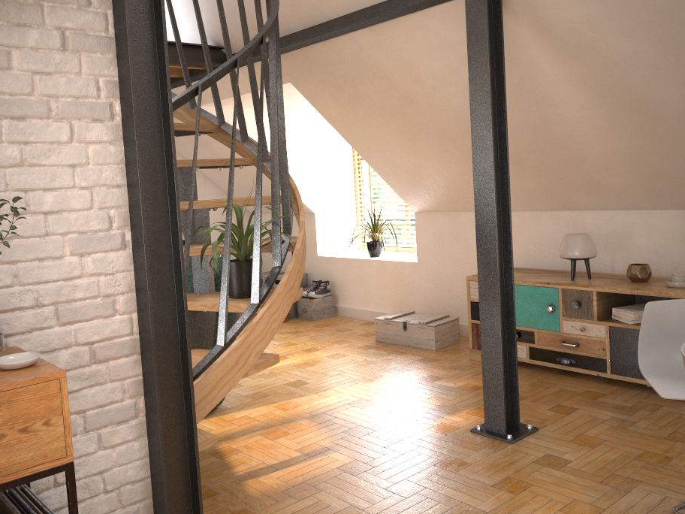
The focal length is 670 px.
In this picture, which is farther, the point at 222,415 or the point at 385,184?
the point at 385,184

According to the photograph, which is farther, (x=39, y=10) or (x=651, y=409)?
(x=651, y=409)

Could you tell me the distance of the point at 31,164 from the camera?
200 cm

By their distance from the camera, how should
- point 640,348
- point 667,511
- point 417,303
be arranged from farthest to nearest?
point 417,303 > point 667,511 > point 640,348

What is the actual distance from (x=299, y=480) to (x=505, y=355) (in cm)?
128

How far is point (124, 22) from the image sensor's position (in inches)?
82.3

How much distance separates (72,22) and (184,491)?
1.61 m

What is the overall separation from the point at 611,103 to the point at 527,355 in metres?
1.83

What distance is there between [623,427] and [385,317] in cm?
245

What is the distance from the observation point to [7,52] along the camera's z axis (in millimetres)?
1942

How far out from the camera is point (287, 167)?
327cm

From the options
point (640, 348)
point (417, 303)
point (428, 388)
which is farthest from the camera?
point (417, 303)

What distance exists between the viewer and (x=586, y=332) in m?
4.34

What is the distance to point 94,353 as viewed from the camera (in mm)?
2163

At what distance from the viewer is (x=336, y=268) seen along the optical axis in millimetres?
7046

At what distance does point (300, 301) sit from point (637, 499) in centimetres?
450

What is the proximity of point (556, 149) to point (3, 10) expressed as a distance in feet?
11.3

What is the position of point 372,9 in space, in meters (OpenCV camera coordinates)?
(0.18, -1.49, 3.96)

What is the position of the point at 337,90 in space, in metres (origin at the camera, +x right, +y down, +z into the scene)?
(-0.04, -1.24, 4.93)

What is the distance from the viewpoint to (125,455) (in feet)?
7.38

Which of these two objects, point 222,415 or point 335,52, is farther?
point 335,52

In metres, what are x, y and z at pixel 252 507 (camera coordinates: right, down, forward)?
(-0.39, 1.09, 2.95)

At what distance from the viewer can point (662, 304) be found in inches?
101
